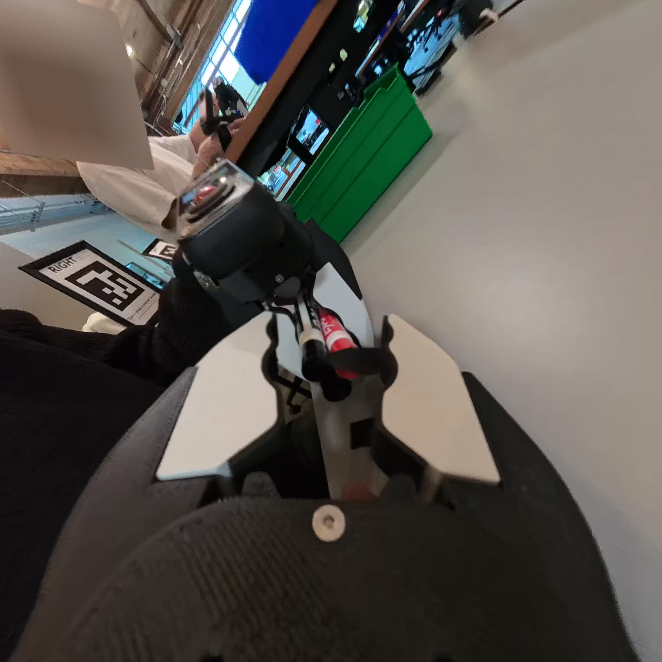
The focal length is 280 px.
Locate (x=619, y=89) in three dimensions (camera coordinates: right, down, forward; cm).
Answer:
(19.9, -16.7, 19.2)

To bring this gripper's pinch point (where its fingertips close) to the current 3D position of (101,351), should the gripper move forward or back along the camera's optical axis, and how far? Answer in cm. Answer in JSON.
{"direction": "forward", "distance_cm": 18.8}

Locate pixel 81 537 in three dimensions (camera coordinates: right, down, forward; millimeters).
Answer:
(-46, 38, 51)

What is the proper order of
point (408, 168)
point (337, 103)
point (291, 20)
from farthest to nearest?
point (337, 103)
point (291, 20)
point (408, 168)

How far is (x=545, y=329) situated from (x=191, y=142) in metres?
1.251

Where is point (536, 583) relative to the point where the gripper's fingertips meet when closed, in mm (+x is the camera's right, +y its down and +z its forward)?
(33, 47, -102)

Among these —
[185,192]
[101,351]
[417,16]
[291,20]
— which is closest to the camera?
[185,192]

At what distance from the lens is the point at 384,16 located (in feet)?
2.505

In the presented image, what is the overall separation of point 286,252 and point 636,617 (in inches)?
8.57

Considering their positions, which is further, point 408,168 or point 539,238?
point 408,168

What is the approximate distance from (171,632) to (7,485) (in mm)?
249

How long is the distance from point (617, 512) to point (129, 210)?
47.38 inches

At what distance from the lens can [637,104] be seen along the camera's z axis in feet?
0.571

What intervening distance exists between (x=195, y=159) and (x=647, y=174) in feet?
3.822

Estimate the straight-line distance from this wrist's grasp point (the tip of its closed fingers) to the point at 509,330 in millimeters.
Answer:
106

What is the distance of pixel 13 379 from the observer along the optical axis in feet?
0.771

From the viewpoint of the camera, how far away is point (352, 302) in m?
0.220

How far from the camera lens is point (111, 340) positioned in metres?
0.350

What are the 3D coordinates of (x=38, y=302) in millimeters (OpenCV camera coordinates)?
(-3171, -305, 3014)

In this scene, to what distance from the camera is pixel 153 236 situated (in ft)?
15.497

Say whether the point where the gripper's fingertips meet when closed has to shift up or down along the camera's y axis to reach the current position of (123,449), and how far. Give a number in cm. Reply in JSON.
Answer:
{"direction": "down", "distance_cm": 3.5}

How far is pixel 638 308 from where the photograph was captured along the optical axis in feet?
0.396

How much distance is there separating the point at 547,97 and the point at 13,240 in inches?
193.89

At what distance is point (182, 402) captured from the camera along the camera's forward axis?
0.079 meters

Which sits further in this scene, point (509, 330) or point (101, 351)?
point (101, 351)

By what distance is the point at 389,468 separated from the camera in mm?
75

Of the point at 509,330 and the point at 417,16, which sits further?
the point at 417,16
